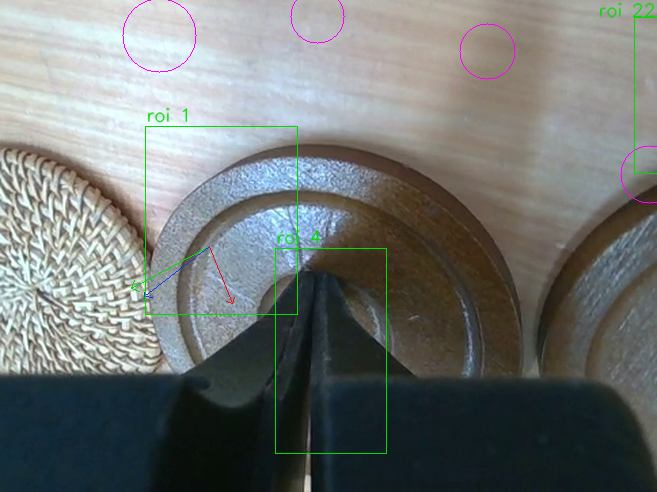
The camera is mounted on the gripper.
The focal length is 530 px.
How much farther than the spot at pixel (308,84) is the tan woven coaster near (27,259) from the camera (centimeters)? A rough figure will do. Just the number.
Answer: 5
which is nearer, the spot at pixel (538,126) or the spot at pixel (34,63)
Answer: spot at pixel (538,126)
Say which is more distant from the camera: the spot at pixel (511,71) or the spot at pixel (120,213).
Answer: spot at pixel (120,213)
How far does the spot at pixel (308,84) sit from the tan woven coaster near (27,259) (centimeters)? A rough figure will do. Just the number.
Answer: 12
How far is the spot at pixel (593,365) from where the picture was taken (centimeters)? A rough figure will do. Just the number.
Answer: 13
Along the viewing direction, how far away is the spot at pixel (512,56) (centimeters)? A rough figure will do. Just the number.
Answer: 11
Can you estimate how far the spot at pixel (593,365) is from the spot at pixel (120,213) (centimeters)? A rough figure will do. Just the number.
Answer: 14
